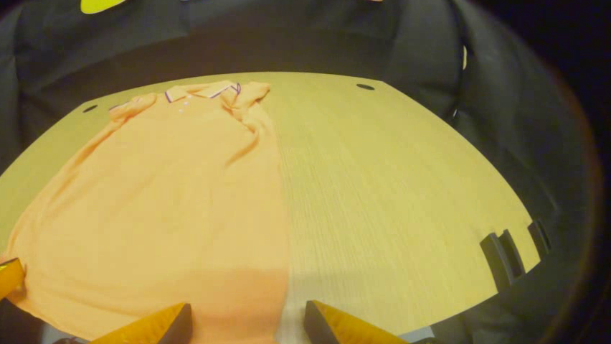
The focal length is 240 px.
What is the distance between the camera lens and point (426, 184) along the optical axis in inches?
10.94

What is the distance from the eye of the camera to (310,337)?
0.354ft

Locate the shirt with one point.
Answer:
(161, 220)

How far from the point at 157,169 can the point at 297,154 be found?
17.2cm

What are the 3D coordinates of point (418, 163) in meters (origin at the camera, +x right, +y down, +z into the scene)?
(0.170, -0.022, 0.315)

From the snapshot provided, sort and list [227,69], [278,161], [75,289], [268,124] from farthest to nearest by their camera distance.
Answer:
[227,69], [268,124], [278,161], [75,289]

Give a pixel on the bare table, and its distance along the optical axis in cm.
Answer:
(398, 197), 24.6 cm

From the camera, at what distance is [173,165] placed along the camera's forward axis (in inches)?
9.47

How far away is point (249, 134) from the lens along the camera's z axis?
31.0cm

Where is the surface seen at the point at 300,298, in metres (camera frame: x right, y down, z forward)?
(0.001, 0.099, 0.140)

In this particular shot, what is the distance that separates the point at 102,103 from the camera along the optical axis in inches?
18.61

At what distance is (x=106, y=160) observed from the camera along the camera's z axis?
0.233 meters

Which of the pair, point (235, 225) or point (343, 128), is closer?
point (235, 225)

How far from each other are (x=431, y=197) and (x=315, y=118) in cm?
23.0

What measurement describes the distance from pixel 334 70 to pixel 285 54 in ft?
0.566

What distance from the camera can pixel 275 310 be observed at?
129 mm

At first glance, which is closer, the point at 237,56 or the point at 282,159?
the point at 282,159

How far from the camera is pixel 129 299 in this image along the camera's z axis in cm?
10.6

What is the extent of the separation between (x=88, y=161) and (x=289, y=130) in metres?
0.309
